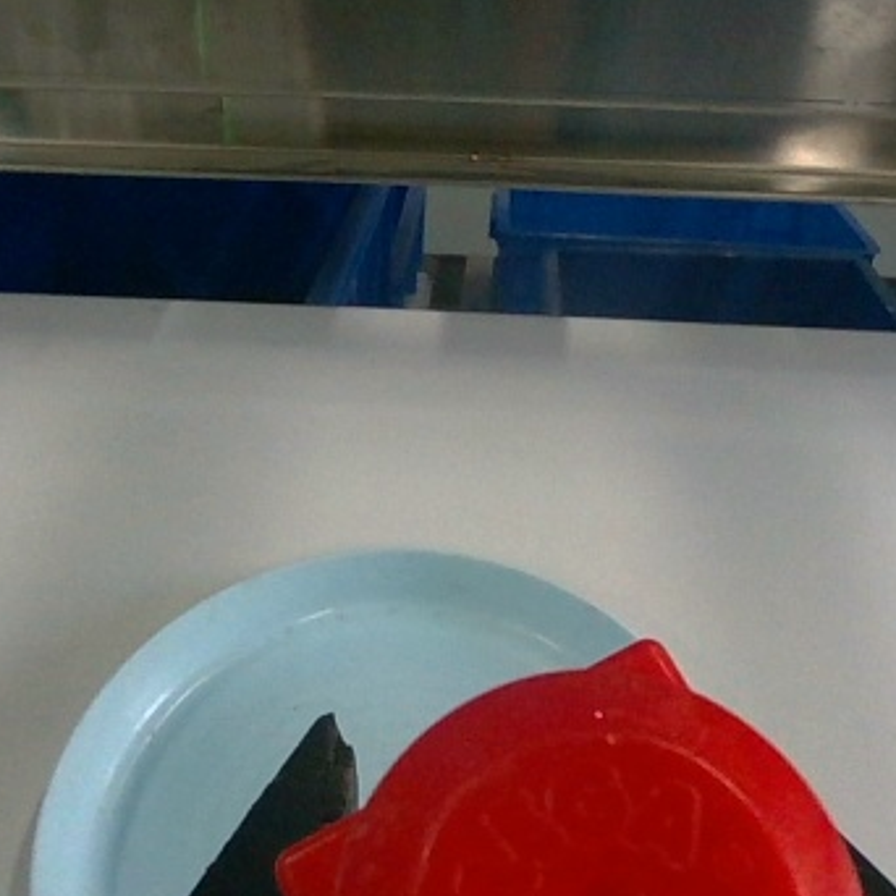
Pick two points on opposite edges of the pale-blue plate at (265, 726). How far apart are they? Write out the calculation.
Actual span: about 16.6 cm
Edges: (30, 892), (497, 564)
Span in the image = sqrt((497 - 30)^2 + (892 - 564)^2) = 571 px
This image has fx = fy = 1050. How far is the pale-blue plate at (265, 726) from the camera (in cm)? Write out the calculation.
Distance = focal length * actual span / span in the image = 1050 * 16.6 / 571 = 30.5 cm
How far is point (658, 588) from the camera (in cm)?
35.9
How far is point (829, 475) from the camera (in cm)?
40.8
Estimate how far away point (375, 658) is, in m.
0.324
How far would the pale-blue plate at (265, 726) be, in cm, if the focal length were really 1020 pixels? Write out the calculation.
Distance = focal length * actual span / span in the image = 1020 * 16.6 / 571 = 29.7 cm
